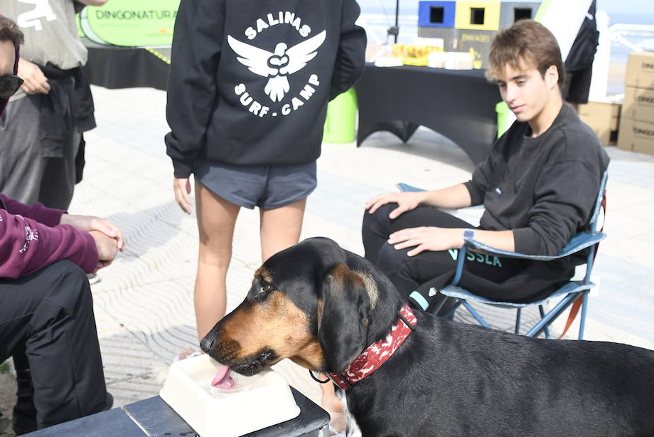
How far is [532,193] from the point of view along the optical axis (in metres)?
3.37

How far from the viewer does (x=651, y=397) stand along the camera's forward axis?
6.91 feet

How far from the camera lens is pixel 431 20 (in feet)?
37.7

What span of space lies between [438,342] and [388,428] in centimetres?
31

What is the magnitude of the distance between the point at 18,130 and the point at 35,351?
223cm

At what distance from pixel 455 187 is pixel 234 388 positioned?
6.93 ft

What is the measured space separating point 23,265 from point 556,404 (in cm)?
173

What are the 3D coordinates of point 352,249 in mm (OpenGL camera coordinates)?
(198, -245, -5785)

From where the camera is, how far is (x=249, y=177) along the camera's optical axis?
3346 mm

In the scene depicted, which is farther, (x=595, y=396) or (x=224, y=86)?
(x=224, y=86)

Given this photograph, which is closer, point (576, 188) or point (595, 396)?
point (595, 396)

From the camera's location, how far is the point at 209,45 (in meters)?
3.10

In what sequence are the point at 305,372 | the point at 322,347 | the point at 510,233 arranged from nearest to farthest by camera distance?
1. the point at 322,347
2. the point at 510,233
3. the point at 305,372

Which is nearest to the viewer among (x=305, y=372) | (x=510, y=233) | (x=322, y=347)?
(x=322, y=347)

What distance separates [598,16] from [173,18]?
9059 mm

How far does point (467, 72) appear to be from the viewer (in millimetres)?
8525

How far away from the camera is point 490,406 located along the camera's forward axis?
7.16 feet

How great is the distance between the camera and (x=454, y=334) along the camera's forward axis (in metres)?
2.33

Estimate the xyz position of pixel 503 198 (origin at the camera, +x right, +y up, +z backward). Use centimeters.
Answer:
(85, 9, -354)

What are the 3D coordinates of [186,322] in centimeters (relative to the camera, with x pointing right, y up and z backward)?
(-88, -65, -453)

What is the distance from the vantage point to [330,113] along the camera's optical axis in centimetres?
997

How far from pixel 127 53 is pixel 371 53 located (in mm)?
6285
